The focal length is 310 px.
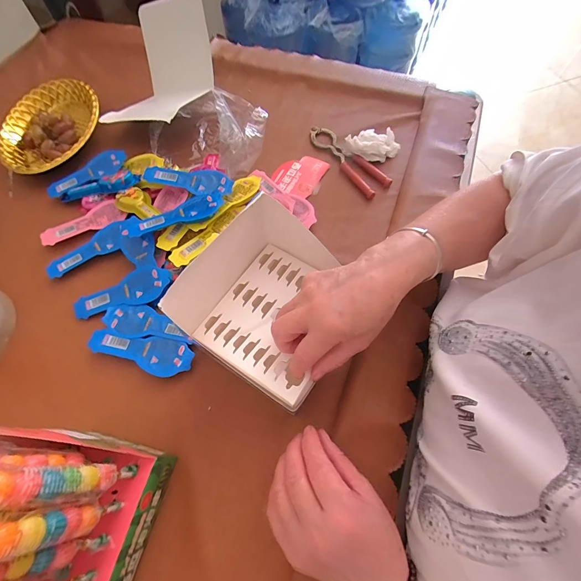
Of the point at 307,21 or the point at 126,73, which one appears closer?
the point at 126,73

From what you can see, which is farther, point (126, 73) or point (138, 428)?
point (126, 73)

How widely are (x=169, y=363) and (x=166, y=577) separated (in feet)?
0.623

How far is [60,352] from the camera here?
38.0 cm

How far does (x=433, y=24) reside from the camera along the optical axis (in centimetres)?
162.2

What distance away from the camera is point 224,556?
0.281 m

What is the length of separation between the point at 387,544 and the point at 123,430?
0.275 meters

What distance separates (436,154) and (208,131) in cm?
37.3

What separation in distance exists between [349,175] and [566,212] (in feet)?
0.950

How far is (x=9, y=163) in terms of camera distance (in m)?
0.492

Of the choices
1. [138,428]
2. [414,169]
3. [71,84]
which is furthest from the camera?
[71,84]

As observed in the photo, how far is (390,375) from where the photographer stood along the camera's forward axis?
1.121 feet

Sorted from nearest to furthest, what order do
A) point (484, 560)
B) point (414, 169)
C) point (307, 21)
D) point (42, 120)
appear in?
point (484, 560) → point (414, 169) → point (42, 120) → point (307, 21)

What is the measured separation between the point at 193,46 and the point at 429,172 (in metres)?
0.429

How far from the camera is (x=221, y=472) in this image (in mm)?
315

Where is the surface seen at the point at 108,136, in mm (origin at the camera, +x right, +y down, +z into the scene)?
(-298, -252, 516)

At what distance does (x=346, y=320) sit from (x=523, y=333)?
0.135 m

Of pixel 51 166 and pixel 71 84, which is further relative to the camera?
pixel 71 84

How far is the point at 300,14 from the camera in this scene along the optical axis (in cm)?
130.4

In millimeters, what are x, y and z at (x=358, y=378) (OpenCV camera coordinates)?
(74, 96, 344)

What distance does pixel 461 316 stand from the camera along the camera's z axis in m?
0.296

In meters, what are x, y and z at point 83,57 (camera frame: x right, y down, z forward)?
(-0.427, -0.481, 0.650)

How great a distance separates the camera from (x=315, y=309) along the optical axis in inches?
10.57
